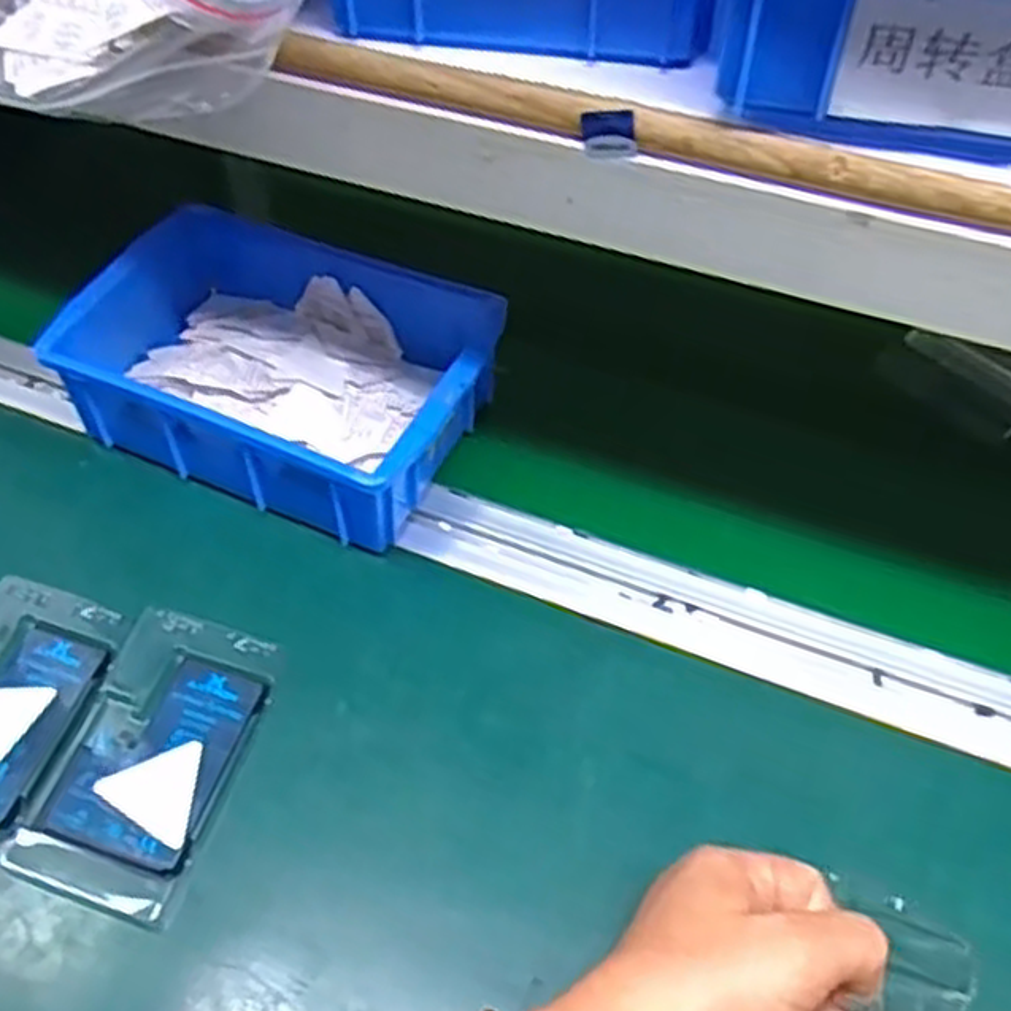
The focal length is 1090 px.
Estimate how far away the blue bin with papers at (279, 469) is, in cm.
55.6
